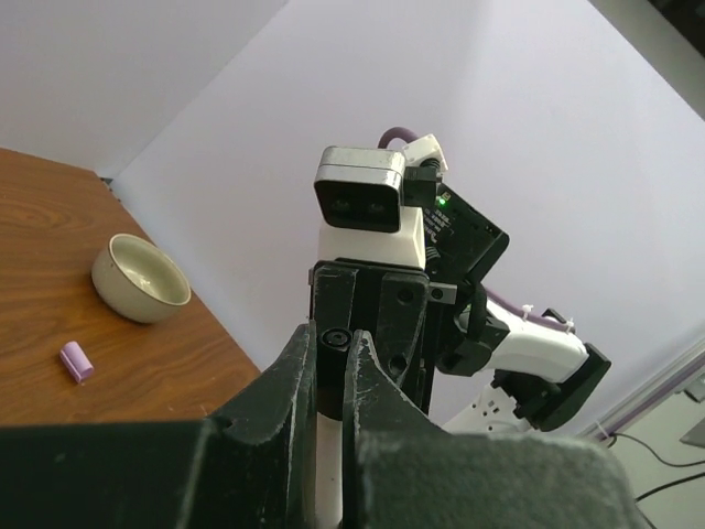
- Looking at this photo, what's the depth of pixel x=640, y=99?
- 78cm
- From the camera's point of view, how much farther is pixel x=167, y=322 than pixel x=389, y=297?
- 49cm
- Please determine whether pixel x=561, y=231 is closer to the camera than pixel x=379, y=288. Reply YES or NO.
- NO
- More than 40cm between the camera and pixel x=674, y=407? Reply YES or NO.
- YES
